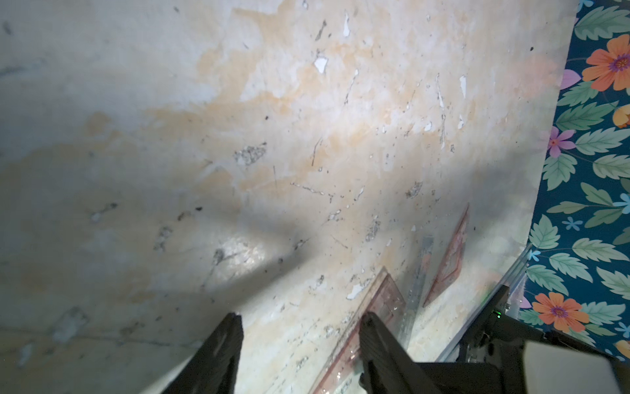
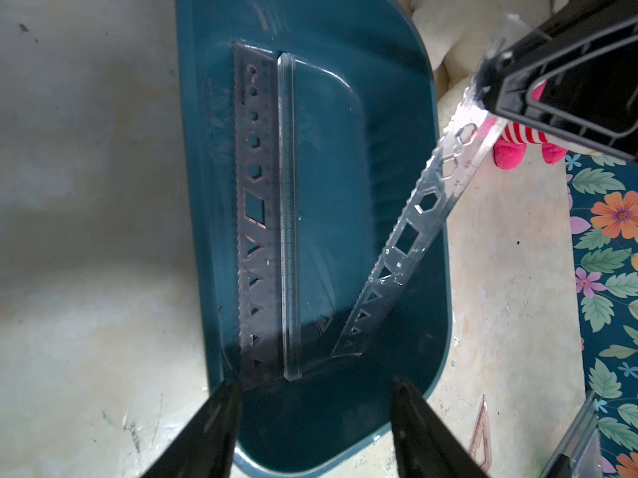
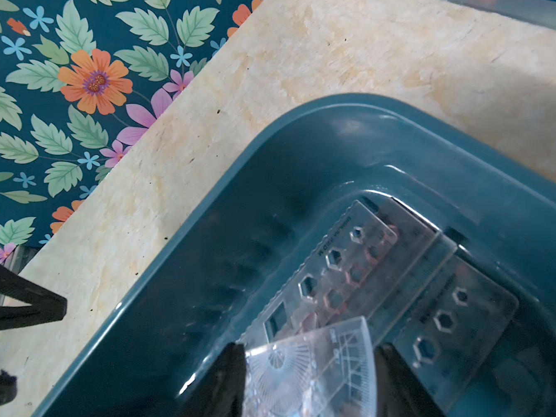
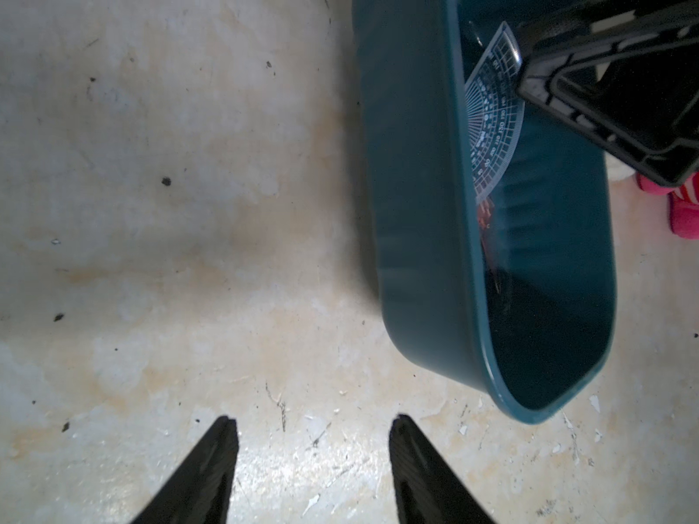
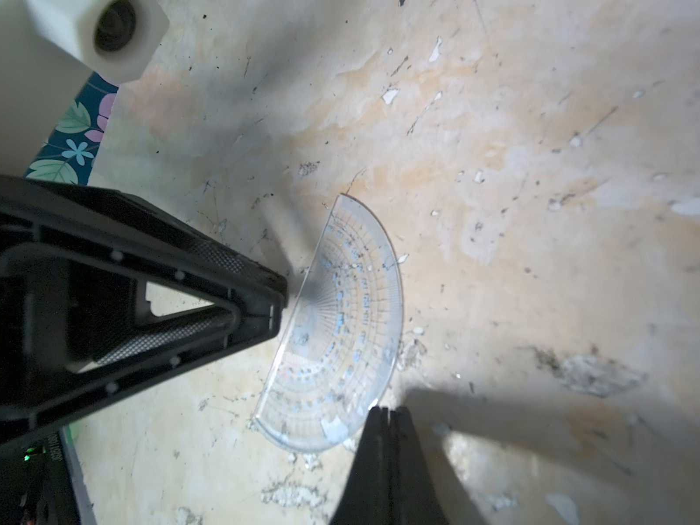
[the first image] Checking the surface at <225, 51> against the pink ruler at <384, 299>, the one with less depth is the surface at <225, 51>.
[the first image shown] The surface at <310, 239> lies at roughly 0.121 metres from the camera.
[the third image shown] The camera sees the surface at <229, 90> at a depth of 0.362 metres.
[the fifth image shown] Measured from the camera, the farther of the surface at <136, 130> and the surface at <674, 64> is the surface at <136, 130>.
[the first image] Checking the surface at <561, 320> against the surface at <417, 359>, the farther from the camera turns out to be the surface at <561, 320>.
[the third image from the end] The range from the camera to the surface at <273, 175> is 0.158 metres.
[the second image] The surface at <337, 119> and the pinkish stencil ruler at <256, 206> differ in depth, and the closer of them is the pinkish stencil ruler at <256, 206>.
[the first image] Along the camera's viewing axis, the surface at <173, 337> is 0.088 metres out.
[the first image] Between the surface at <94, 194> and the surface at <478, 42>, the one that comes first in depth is the surface at <94, 194>.
